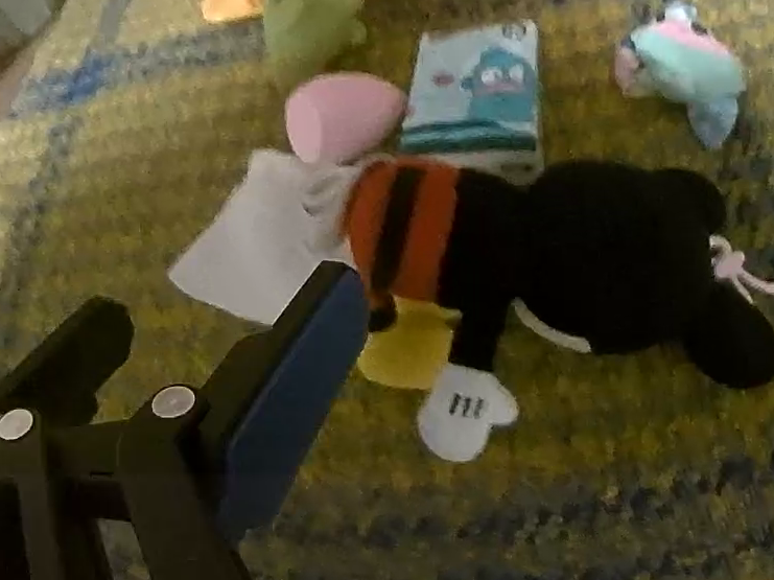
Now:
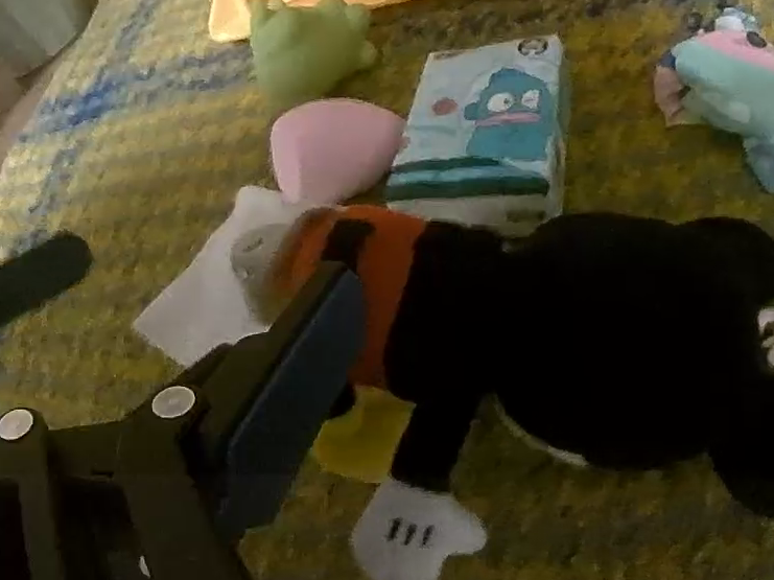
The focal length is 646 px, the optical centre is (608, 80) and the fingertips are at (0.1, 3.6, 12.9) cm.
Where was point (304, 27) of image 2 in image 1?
[310, 10]
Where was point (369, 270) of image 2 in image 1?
[424, 208]
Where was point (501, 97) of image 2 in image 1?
[492, 72]
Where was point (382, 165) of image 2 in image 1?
[389, 128]
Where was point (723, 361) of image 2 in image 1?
[686, 277]
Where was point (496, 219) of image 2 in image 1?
[496, 170]
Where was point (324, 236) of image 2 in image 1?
[387, 181]
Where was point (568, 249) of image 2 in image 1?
[577, 191]
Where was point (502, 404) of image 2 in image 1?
[527, 306]
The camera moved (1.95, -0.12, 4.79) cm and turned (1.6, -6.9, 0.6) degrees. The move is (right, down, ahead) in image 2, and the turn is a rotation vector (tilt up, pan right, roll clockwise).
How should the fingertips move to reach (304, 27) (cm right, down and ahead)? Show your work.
Same point in image 1: (310, 10)
Lens distortion: large, but it has little effect on this depth
Corrected for the turn = (310, 10) rotated by (-1.6, 6.9, -0.6) degrees = (400, 34)
Disparity in x = 400 - 304 = 96 px
Pixels from centre = 400 - 608 = -208 px
Depth = (focal length * move right - pixels from centre * move ahead) / disparity = (646 * 1.95 - (-208) * 4.79) / 96 = (1259.7 - (-996.32)) / 96 = 2256.02 / 96 = 23.5 cm
Right of the camera ~ -12.0 cm
Down from the camera ~ -2.1 cm
From the fingertips = (right, down, depth) - fingertips = (-12.0, -2.1, 23.5) - (0.1, 3.6, 12.9) = (-12.1, -5.7, 10.6) cm
Between the fingers? no
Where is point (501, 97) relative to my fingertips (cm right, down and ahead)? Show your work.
Same point in image 1: (492, 72)
Lens distortion: small
Corrected for the turn = (492, 72) rotated by (-1.6, 6.9, -0.6) degrees = (571, 91)
Disparity in x = 571 - 501 = 70 px
Pixels from centre = 571 - 608 = -37 px
Depth = (focal length * move right - pixels from centre * move ahead) / disparity = (646 * 1.95 - (-37) * 4.79) / 70 = (1259.7 - (-177.23)) / 70 = 1436.93 / 70 = 20.5 cm
Right of the camera = (x - centre x) * depth / focal length = (501 - 608) * 20.5 / 646 = -3.4 cm
Down from the camera = (y - centre y) * depth / focal length = (97 - 80) * 20.5 / 646 = 0.5 cm
From the fingertips = (right, down, depth) - fingertips = (-3.4, 0.5, 20.5) - (0.1, 3.6, 12.9) = (-3.5, -3.1, 7.6) cm
Between the fingers? no
